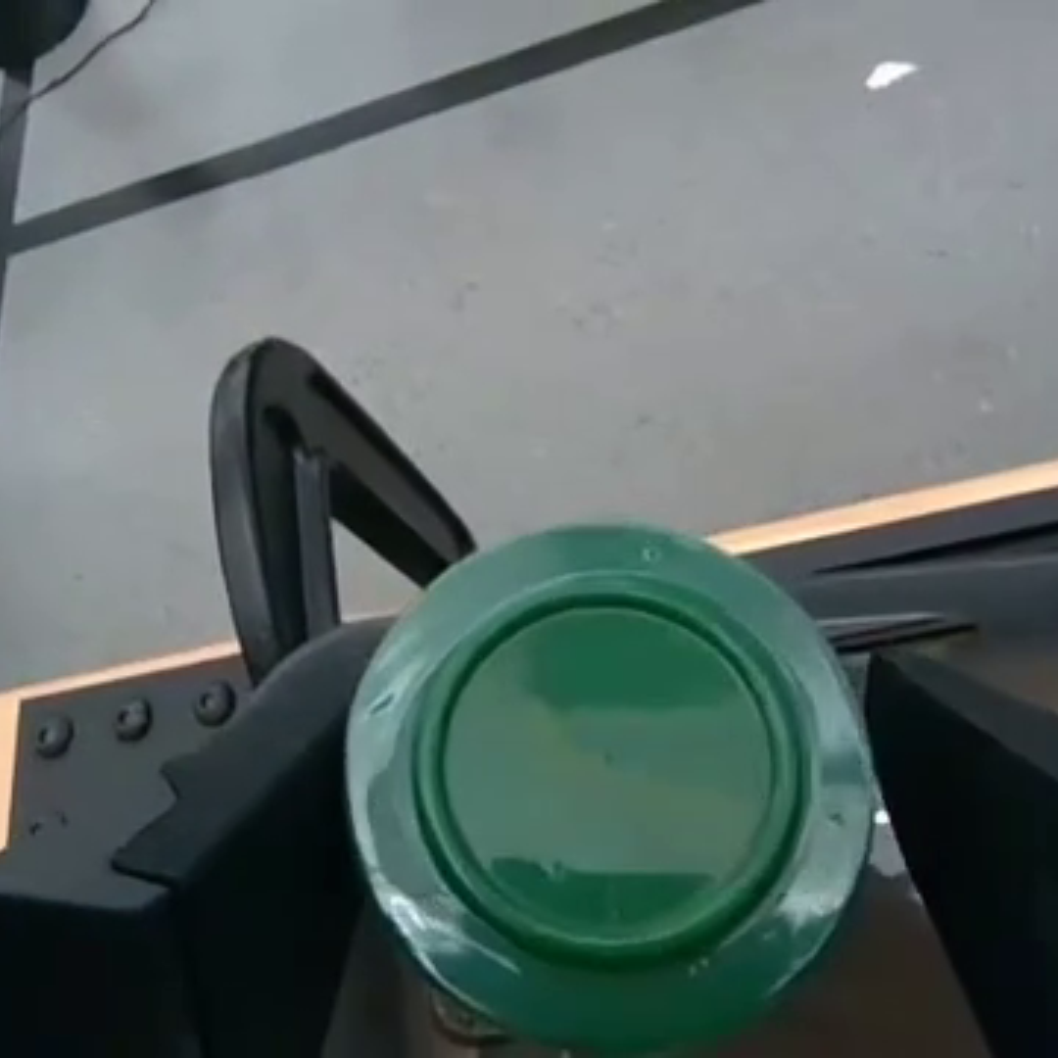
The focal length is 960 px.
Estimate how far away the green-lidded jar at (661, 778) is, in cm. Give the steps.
True span ≈ 4.5 cm
Edge pixels: (354, 830), (867, 744)
Span in the image = sqrt((867 - 354)^2 + (830 - 744)^2) = 520 px
Depth = focal length * true span / span in the image = 960 * 4.5 / 520 = 8.3 cm
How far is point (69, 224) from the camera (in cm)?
162.3
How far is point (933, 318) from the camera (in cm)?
110.5
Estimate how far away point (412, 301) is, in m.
1.340
